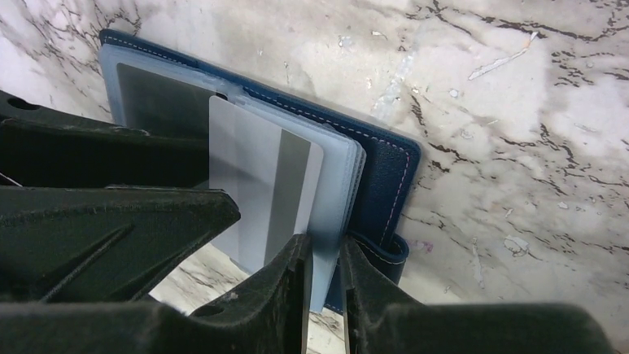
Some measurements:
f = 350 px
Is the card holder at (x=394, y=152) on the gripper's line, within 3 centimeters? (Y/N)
N.
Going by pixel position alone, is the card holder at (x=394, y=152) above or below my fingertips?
In the camera image, the card holder at (x=394, y=152) is above the fingertips.
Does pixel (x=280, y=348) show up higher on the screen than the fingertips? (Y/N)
N.
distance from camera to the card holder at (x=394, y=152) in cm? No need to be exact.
Close to 13 centimeters.
